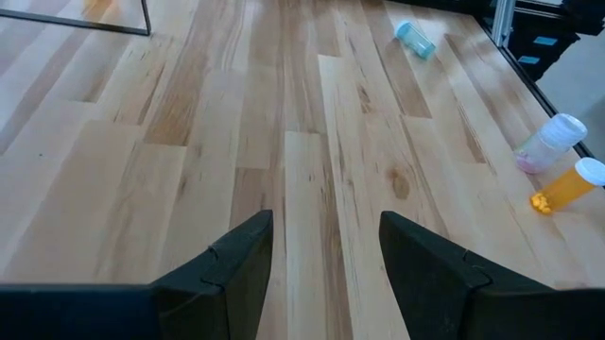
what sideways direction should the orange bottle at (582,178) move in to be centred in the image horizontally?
left
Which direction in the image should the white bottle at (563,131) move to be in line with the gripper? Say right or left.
left
